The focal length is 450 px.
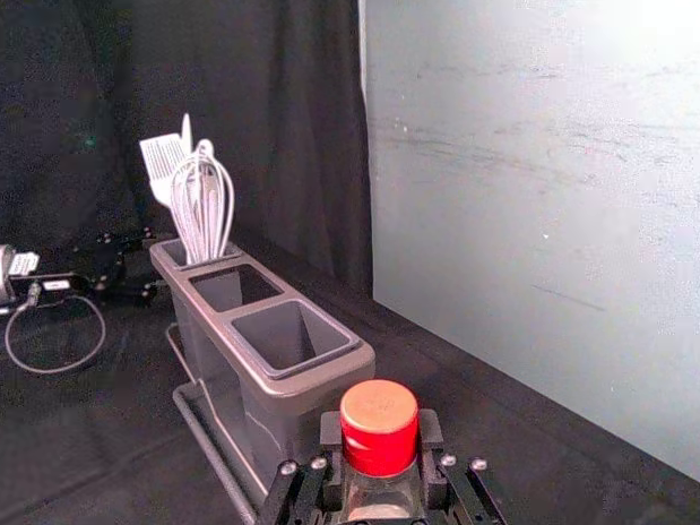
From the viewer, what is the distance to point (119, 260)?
1.517 ft

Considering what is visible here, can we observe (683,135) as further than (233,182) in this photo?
No

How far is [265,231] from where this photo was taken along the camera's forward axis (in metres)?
1.010

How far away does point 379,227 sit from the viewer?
102.4 centimetres

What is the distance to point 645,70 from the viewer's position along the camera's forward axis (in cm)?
53.7

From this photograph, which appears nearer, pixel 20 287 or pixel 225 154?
pixel 20 287

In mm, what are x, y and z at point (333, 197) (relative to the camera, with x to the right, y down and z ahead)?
(-39, -147, 1007)

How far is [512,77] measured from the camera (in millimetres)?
671

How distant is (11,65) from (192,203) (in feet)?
1.959

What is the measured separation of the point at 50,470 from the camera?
1.179 ft

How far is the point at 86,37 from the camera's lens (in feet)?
2.393

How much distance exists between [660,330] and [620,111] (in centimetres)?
30.0

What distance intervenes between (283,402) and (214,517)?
18.5cm

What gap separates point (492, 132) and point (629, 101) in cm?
20.5

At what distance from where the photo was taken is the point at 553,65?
2.032ft

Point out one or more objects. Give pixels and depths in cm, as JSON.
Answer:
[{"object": "red cap", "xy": [380, 415], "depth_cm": 14.2}]

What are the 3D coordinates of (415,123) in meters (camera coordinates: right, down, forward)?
(0.125, -0.265, 0.851)

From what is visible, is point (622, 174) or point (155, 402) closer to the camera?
point (155, 402)
